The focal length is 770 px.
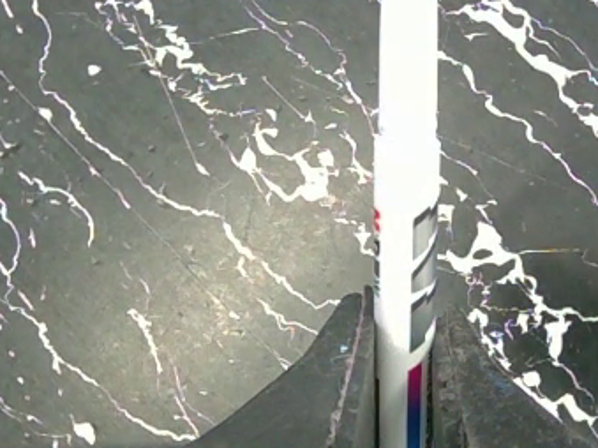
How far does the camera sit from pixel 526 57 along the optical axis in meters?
0.364

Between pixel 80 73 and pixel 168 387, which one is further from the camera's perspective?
pixel 80 73

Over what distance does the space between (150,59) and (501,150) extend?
162 mm

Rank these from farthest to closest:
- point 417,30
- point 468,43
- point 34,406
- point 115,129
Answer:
point 468,43
point 115,129
point 34,406
point 417,30

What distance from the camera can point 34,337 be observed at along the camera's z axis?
1.001 feet

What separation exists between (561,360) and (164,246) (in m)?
0.179

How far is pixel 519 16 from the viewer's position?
0.369 meters

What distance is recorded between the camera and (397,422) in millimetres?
120

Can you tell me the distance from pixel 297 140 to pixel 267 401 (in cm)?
25.1

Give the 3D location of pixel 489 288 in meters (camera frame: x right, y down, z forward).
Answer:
(0.085, 0.029, 0.334)

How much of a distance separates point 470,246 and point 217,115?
12.4cm

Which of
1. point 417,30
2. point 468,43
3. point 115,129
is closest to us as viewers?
point 417,30

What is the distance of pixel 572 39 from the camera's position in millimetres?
371

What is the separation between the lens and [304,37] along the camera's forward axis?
350mm

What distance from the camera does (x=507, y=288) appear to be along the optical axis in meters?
0.335

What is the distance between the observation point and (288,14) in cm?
35.2

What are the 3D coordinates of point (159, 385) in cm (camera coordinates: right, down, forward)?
(-5.2, 6.2, 30.6)

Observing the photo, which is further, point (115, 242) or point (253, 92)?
point (253, 92)

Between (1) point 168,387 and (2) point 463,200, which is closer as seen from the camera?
(1) point 168,387

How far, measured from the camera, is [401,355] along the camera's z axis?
119 mm

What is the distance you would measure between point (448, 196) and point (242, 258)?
9.6 centimetres

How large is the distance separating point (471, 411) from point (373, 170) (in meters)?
0.258

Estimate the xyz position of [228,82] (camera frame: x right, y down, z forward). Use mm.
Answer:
(-29, -62, 340)
